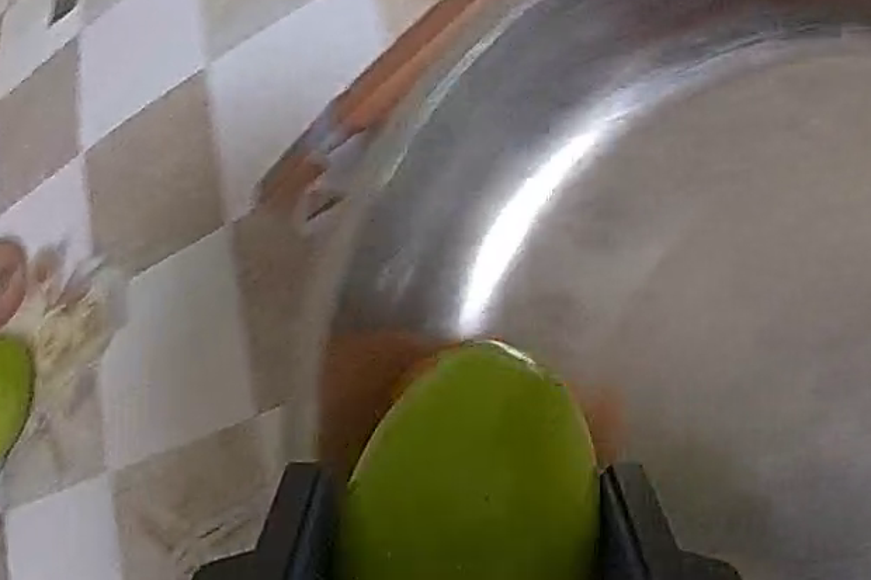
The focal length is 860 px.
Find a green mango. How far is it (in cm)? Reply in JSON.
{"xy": [467, 539], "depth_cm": 10.0}
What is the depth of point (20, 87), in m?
0.338
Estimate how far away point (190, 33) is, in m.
0.286
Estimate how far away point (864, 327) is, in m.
0.162
